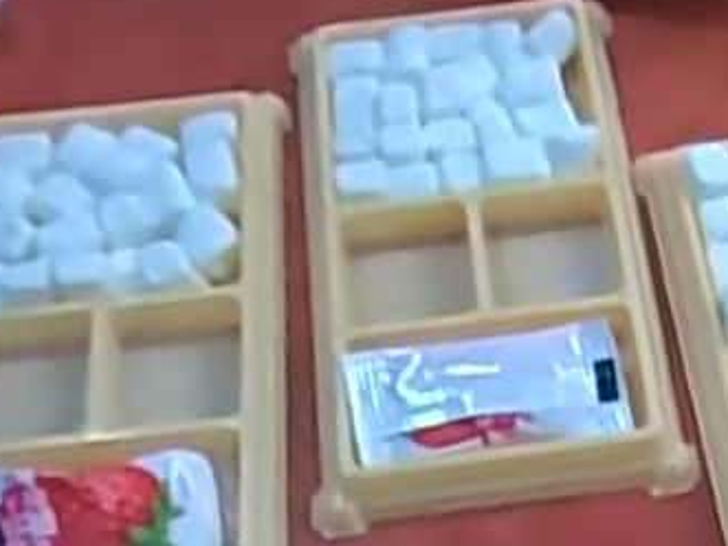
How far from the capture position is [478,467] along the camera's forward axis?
334 millimetres

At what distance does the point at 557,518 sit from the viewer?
0.34 metres

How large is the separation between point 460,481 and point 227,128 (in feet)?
0.36

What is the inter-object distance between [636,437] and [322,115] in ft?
0.38

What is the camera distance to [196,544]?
0.33 meters

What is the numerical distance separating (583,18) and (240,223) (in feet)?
0.33

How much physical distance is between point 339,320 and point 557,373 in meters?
0.05

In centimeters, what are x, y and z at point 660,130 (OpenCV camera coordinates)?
(7.3, -3.5, 38.7)

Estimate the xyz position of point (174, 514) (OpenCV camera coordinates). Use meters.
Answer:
(-0.039, 0.050, 0.335)

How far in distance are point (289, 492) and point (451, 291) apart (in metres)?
0.06

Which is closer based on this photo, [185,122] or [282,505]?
[282,505]

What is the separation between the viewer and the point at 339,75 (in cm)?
39.3

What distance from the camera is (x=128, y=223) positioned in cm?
37.7

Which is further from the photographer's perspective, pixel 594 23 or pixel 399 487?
pixel 594 23

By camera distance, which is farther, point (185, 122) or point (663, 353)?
point (185, 122)

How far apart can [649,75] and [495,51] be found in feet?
0.13

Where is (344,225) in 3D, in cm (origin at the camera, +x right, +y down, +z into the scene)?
(-0.4, -1.1, 37.3)

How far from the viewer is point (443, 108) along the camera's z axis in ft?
1.26

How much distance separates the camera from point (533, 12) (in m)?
0.40

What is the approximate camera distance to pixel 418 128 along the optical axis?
1.253 ft

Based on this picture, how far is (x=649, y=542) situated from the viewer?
1.074 feet
